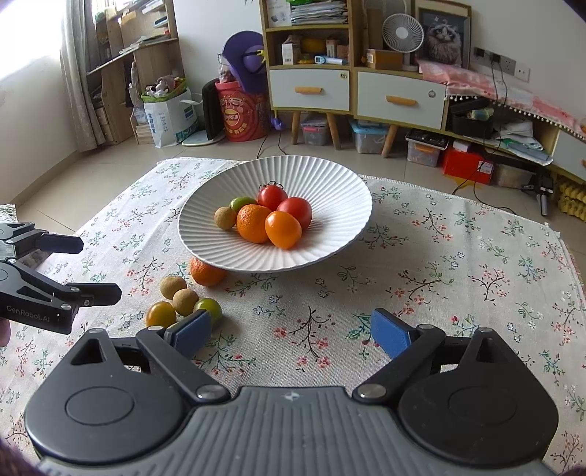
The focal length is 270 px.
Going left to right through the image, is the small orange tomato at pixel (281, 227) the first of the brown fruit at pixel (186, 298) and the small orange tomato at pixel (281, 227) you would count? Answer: No
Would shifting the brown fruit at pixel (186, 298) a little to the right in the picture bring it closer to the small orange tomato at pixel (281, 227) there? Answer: Yes
